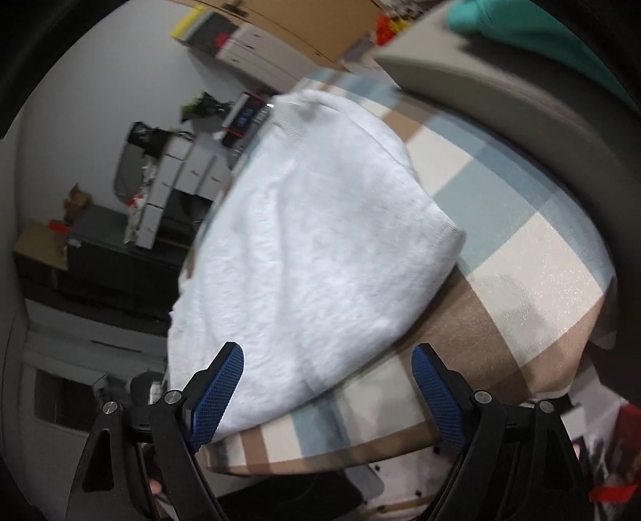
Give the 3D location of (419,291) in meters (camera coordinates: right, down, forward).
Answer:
(0.049, 0.007, 0.126)

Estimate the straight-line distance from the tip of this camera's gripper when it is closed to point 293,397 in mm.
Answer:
83

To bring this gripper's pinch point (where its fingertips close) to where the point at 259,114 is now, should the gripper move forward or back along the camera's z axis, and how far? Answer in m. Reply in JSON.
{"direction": "forward", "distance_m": 0.869}

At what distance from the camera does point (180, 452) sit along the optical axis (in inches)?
1.72

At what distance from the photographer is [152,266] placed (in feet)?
5.41

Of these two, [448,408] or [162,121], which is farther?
[162,121]

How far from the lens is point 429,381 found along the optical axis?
0.09 m

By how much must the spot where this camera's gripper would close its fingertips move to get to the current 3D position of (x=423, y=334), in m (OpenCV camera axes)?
(0.059, -0.001, 0.016)

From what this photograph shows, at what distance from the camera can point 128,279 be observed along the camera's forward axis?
5.347ft

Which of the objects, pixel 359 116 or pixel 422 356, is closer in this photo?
pixel 422 356

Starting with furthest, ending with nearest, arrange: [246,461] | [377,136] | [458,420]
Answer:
[246,461]
[377,136]
[458,420]

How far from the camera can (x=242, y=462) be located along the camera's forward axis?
252mm

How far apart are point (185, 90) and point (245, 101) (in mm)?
757

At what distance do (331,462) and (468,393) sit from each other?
15.1 cm

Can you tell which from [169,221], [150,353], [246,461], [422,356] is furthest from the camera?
[150,353]

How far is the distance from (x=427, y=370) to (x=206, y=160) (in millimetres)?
1592

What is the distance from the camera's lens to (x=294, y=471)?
18.6cm

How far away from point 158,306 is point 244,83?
2.09 m

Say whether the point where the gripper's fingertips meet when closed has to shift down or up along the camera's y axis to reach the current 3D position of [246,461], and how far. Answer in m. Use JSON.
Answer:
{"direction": "down", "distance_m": 0.200}

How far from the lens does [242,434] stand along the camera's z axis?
0.27m

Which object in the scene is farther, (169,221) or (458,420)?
(169,221)

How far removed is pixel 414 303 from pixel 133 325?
296.5cm

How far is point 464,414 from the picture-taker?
60mm

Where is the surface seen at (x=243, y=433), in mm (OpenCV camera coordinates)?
(-108, 200, 264)

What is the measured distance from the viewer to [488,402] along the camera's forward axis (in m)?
0.06

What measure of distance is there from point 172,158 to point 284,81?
0.79 metres

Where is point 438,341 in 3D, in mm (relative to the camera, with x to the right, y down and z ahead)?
(67, 39, 137)
